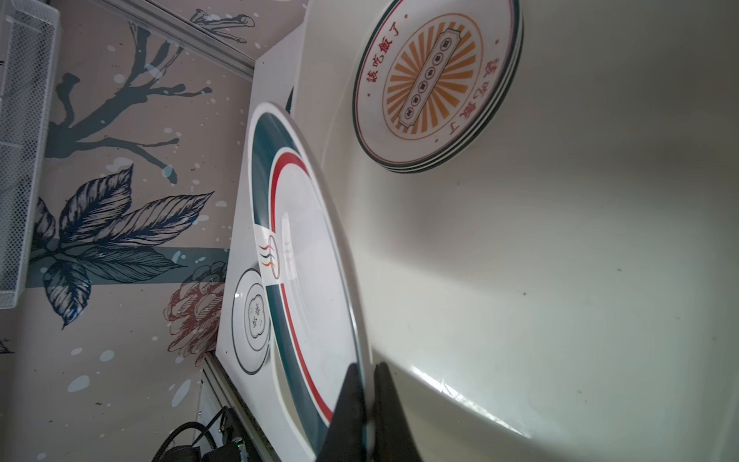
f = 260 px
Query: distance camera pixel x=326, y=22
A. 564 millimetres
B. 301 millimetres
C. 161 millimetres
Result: B
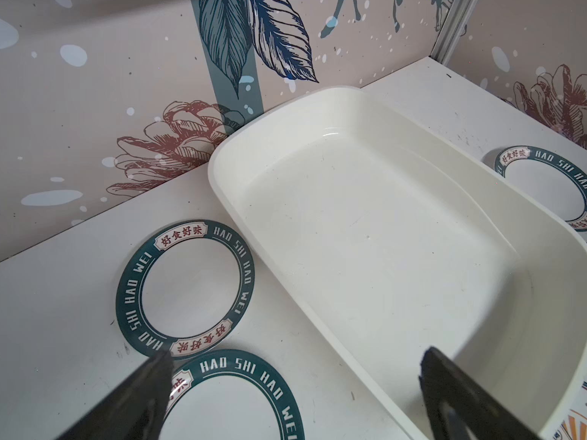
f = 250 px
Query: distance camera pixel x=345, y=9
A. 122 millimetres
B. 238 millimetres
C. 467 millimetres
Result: C
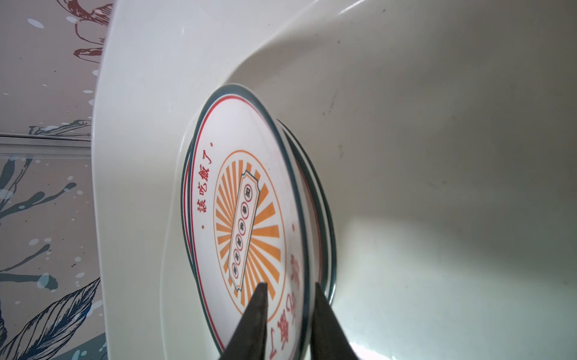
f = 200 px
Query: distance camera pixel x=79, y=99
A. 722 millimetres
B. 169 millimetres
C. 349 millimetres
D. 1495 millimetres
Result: C
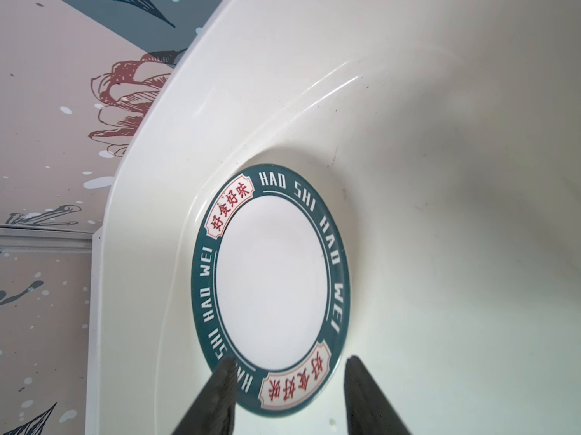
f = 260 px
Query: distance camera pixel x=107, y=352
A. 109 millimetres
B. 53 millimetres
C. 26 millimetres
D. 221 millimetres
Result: D
